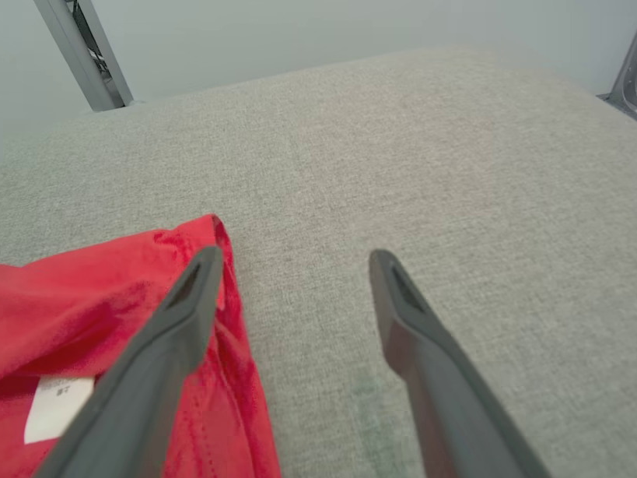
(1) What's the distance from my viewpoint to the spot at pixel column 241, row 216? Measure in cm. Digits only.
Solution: 20.9
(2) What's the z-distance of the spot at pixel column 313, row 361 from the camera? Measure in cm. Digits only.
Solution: 15.1
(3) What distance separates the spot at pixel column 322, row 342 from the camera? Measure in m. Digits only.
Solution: 0.156
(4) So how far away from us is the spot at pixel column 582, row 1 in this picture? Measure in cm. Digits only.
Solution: 67.9
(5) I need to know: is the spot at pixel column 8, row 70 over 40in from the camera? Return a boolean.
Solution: False
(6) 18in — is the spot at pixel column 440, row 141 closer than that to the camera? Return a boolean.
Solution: True
